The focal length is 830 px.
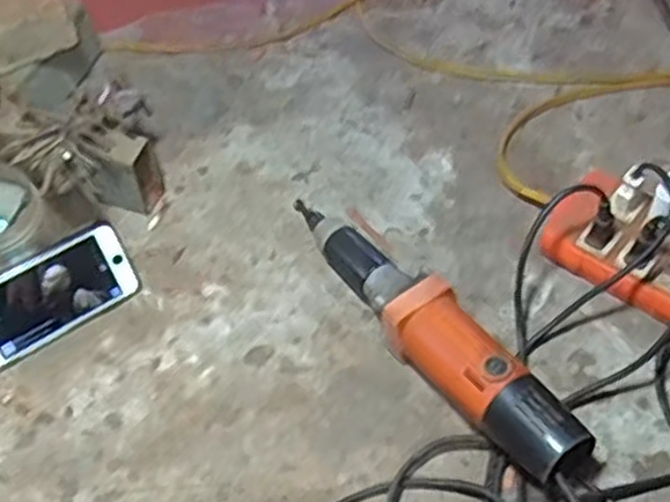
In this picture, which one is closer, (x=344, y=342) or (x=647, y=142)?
(x=344, y=342)

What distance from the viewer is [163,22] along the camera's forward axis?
3.657 ft

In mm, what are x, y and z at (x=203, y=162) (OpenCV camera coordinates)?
(-150, -101, 952)

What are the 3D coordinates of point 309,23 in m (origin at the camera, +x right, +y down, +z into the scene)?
(-0.034, -0.300, 1.099)

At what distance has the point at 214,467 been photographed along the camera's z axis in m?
0.696

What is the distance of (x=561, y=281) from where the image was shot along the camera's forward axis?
2.703 feet

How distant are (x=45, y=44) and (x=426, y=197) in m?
0.436

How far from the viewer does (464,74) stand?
3.321 ft

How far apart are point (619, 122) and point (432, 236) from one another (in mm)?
280

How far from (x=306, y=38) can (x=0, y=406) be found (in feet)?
1.916

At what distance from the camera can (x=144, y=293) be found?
0.821 meters

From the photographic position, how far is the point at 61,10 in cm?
88.3

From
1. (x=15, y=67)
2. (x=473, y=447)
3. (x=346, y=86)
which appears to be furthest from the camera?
(x=346, y=86)

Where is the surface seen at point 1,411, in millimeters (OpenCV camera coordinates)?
(-296, 142, 745)

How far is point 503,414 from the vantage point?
651mm

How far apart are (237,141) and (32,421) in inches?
15.28

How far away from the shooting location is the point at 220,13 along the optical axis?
3.676 ft

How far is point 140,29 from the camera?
1095mm

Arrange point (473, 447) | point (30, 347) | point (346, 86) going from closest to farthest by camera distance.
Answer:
1. point (473, 447)
2. point (30, 347)
3. point (346, 86)

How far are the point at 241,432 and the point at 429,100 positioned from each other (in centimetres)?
46.9

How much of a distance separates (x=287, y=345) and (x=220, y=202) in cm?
20.0

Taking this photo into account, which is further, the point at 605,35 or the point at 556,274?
the point at 605,35
